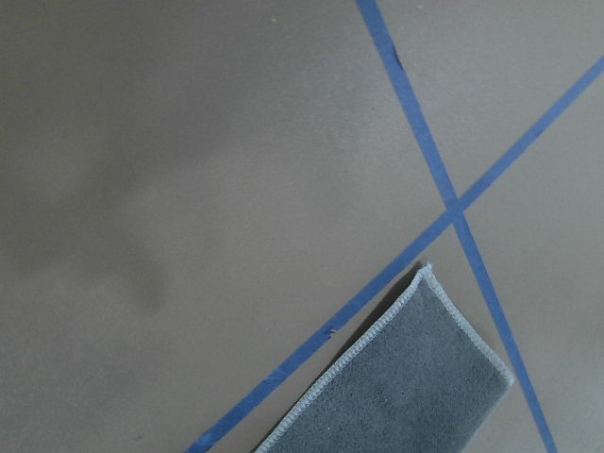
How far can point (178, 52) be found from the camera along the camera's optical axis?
0.171 metres

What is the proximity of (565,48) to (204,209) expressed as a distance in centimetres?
25.2

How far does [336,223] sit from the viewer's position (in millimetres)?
223

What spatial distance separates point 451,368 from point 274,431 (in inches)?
4.93

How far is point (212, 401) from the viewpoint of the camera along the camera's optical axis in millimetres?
213

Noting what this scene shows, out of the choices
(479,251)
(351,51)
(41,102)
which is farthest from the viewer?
(479,251)

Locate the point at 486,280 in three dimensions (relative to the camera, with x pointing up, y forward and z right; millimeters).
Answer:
(-35, 290, 122)

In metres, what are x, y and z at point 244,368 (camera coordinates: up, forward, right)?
(-0.070, 0.217, -0.028)

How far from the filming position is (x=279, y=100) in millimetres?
195

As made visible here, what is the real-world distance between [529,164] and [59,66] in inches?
10.61

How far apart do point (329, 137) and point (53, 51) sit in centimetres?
11.7

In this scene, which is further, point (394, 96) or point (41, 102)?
point (394, 96)

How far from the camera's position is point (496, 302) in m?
0.301

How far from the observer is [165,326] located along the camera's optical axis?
19.4cm

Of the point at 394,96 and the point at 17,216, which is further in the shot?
the point at 394,96

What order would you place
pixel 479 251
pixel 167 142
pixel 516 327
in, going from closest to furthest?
pixel 167 142, pixel 479 251, pixel 516 327

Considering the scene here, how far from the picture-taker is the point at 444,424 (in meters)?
0.292

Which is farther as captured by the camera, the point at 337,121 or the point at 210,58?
the point at 337,121

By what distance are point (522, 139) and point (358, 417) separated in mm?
199

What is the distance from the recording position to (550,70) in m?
0.275

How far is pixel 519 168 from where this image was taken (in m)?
0.282

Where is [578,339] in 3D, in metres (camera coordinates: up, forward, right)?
(-0.093, 0.367, 0.232)

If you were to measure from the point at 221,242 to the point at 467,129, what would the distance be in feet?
0.513
